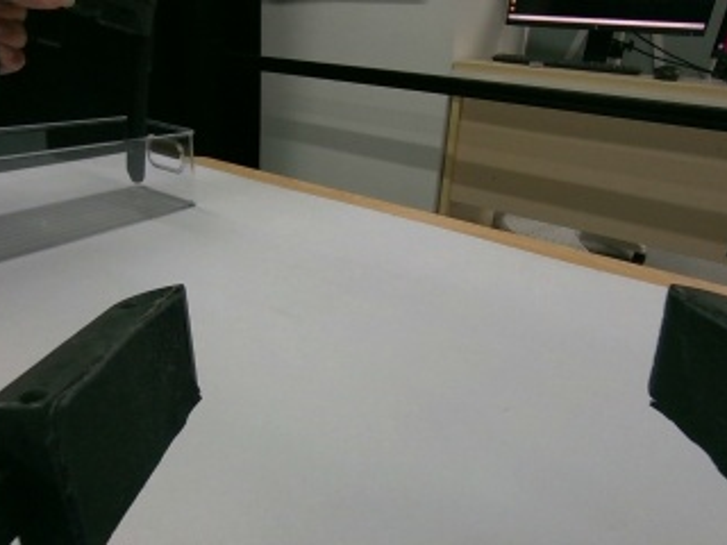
Q: Compute the depth of the case located at (64, 221) in camera coordinates. Answer in a sentence.
A: The estimated depth of the case located at (64, 221) from the camera is 0.397 m.
Q: Give me the direct distance from the point at (714, 305) to the case located at (64, 221). Answer in a sentence.
A: Measured in 3D, the distance from the point at (714, 305) to the case located at (64, 221) is 0.434 m.
Q: ok so the point at (375, 178) and the point at (44, 175), which one is further away from the camera in this shot
Answer in a sentence.
A: Out of the point at (375, 178) and the point at (44, 175), the one further from the camera is the point at (375, 178).
Q: Say the depth of the point at (530, 337). Answer in a sentence.
A: From the look of it, the point at (530, 337) is 0.314 m from the camera.
Q: Would you say the point at (44, 141) sits under 0.8 m away from the camera?
A: yes
Q: Is the point at (203, 64) set back farther from the camera than the point at (714, 305)?
A: yes
